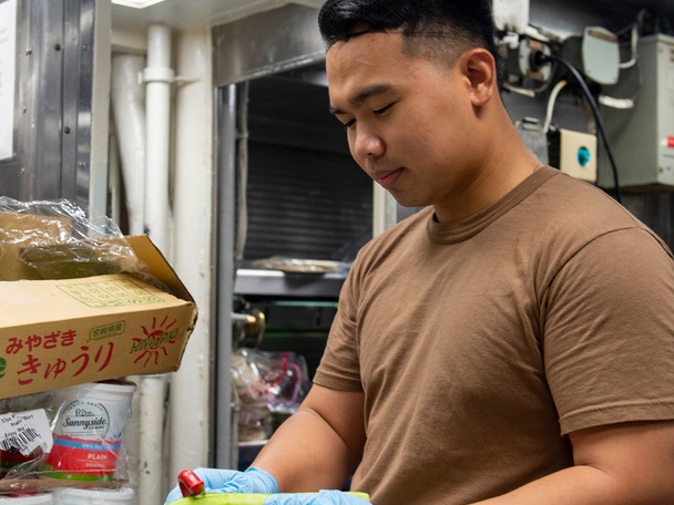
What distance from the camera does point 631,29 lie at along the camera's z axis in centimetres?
316

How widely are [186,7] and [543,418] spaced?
188 centimetres

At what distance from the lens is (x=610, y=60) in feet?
9.97

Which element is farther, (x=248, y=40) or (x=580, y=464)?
(x=248, y=40)

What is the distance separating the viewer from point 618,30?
3248 millimetres

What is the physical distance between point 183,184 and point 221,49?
16.6 inches

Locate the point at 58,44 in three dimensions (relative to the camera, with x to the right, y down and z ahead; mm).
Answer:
(-571, -426, 2020)

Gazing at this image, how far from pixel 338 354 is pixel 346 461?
0.59 ft

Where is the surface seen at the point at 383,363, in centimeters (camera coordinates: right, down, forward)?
(7, 17, 149)

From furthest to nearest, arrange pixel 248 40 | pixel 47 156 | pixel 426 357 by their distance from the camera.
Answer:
pixel 248 40, pixel 47 156, pixel 426 357

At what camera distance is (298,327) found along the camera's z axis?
3.80 metres

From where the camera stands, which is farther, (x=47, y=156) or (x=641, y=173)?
(x=641, y=173)

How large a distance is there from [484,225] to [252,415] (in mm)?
1939

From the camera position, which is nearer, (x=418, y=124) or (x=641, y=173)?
(x=418, y=124)

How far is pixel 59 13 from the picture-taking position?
2.02m

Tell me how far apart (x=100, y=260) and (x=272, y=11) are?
56.7 inches

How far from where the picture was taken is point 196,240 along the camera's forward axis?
280 cm

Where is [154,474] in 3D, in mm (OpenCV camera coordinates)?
(-492, 601, 2650)

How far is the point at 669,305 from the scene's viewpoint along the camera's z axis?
3.88 ft

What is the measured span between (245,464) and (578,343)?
7.09 feet

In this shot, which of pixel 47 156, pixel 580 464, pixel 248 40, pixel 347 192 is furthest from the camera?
pixel 347 192

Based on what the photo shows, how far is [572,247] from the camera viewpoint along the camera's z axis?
1.26 m

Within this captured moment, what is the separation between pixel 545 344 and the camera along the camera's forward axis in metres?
1.26
